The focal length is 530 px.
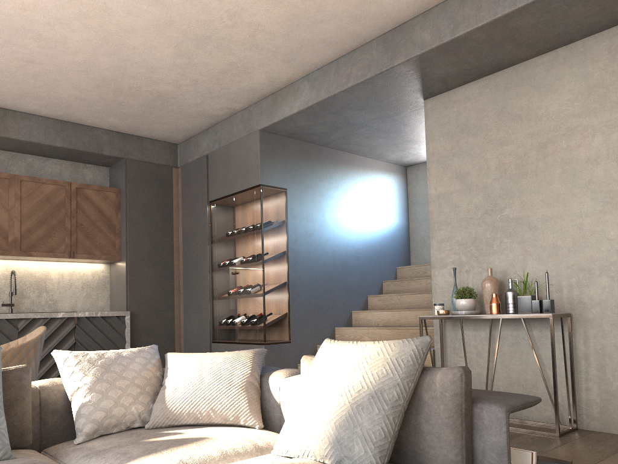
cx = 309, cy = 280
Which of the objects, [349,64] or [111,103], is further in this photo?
[111,103]

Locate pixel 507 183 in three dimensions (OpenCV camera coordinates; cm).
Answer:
(156, -76, 420)

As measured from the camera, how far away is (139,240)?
6.31m

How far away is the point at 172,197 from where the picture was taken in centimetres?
663

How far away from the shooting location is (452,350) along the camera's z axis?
4548 millimetres

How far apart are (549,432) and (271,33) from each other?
141 inches

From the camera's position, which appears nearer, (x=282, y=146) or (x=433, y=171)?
(x=433, y=171)

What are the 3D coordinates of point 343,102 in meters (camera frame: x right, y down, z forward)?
(0.31, -1.61, 4.81)

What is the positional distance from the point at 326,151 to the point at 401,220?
4.80 ft

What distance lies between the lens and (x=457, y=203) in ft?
14.9

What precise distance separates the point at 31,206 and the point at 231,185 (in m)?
2.14

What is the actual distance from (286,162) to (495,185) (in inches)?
89.8

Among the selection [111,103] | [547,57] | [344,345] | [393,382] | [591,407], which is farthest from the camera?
[111,103]

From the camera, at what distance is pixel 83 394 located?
2.29m

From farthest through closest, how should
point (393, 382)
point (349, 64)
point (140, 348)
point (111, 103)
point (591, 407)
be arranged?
point (111, 103) → point (349, 64) → point (591, 407) → point (140, 348) → point (393, 382)

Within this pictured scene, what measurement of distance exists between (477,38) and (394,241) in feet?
10.7

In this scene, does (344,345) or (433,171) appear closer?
(344,345)

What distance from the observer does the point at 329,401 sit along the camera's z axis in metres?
1.78

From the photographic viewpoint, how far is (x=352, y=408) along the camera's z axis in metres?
1.69

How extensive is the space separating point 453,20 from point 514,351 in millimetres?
2469

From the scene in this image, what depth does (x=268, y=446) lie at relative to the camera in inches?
83.7

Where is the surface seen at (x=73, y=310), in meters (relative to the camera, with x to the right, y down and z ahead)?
(-2.76, 0.35, 6.25)

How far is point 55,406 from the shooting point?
92.8 inches
